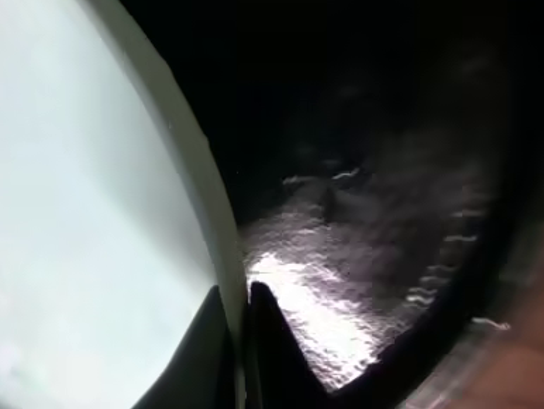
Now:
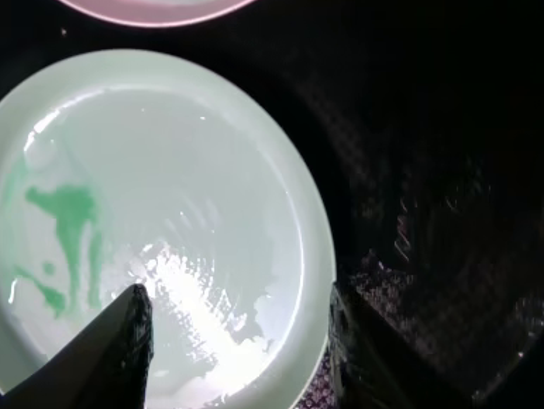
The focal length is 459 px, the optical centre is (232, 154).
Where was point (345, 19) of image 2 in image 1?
out of view
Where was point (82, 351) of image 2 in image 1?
on the gripper
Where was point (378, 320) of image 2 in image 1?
on the gripper
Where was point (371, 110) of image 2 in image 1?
out of view
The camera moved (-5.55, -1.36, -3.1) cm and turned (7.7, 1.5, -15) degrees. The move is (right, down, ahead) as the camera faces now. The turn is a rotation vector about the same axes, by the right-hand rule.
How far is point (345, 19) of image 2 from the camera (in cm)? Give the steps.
Same point in image 1: out of view, so can't triangulate
Estimated depth ≈ 18.7 cm
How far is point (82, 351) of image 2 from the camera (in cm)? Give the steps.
Same point in image 1: it moves with the camera, so can't triangulate
Estimated depth ≈ 6.9 cm
